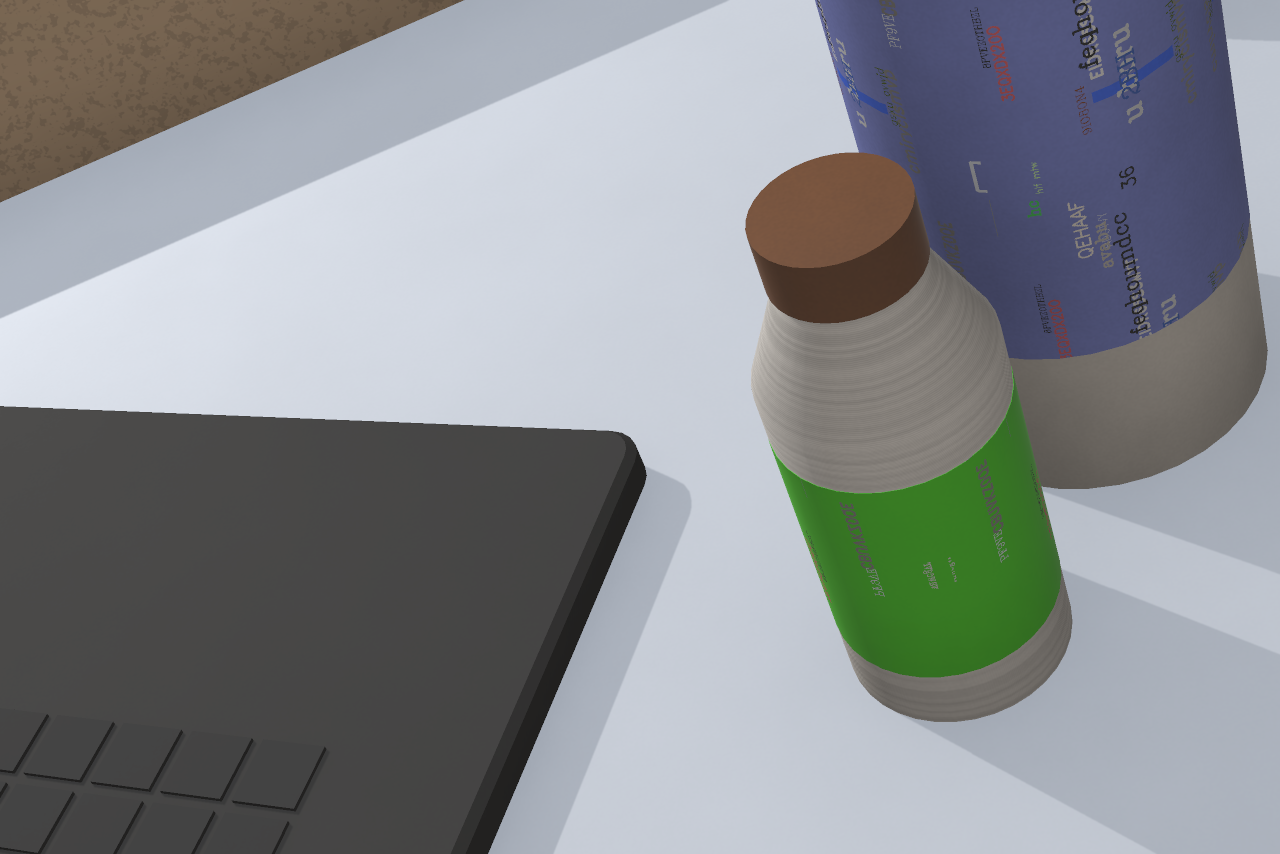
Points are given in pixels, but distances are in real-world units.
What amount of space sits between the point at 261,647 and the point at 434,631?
4.3cm

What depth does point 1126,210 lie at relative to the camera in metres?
0.413

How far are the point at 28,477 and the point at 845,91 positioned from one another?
0.254m

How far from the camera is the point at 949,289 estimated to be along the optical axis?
37.9cm

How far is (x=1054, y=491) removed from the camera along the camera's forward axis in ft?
1.536

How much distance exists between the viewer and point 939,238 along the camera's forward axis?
0.428 m

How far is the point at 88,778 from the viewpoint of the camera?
1.566ft

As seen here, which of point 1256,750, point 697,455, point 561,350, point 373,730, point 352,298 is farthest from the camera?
point 352,298

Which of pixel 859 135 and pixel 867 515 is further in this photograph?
pixel 859 135

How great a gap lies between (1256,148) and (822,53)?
13.4 centimetres

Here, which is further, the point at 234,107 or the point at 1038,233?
the point at 234,107

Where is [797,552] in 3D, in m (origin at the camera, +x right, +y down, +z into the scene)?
(0.035, 0.028, 0.478)

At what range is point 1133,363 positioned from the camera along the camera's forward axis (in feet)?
1.444

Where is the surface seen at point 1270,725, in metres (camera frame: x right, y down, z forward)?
(0.121, 0.057, 0.411)

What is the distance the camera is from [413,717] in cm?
46.1

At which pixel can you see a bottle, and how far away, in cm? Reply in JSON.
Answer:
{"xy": [903, 445], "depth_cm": 37.8}

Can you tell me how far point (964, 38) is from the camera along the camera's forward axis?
38.6 centimetres

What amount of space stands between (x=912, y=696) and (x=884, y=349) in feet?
0.296
